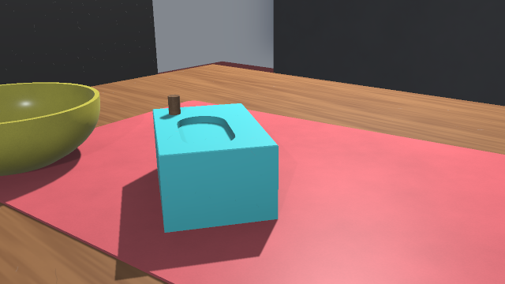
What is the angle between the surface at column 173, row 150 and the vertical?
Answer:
89 degrees
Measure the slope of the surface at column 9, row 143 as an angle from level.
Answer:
78 degrees
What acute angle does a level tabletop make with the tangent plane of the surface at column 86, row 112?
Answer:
87 degrees
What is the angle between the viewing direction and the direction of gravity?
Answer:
71 degrees
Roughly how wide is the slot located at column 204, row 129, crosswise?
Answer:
1.2 in
